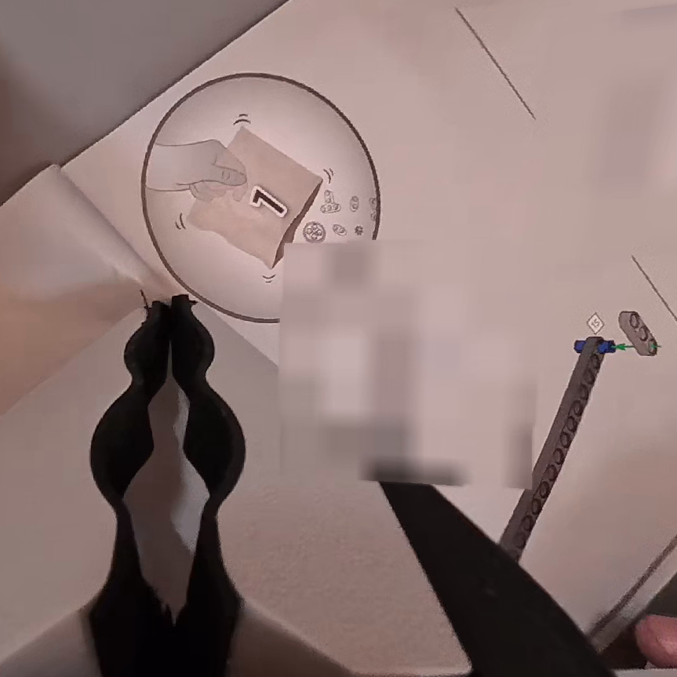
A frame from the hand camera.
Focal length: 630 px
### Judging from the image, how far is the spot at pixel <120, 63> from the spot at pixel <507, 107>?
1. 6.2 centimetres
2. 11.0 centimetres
2.

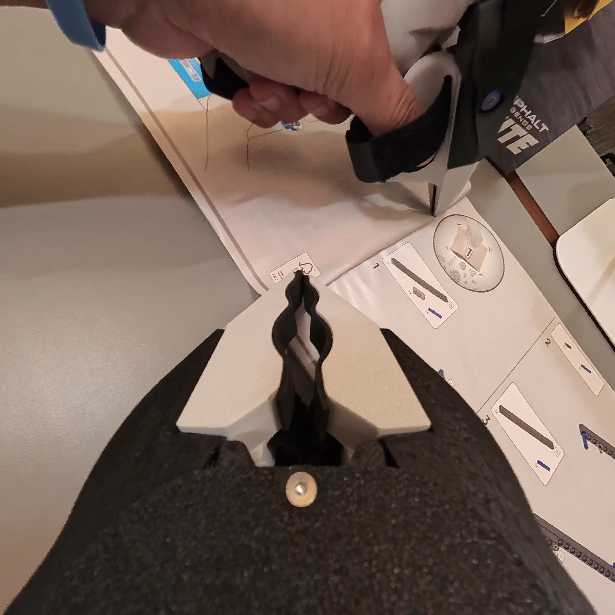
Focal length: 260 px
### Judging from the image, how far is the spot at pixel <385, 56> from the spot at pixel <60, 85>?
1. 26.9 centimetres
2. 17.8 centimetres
2.

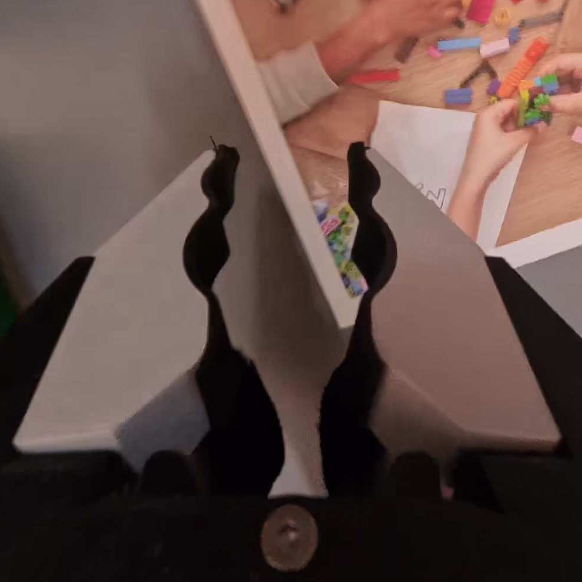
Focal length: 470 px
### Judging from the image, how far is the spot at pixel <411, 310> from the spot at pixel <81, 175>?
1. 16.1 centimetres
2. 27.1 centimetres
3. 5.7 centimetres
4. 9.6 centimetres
1.

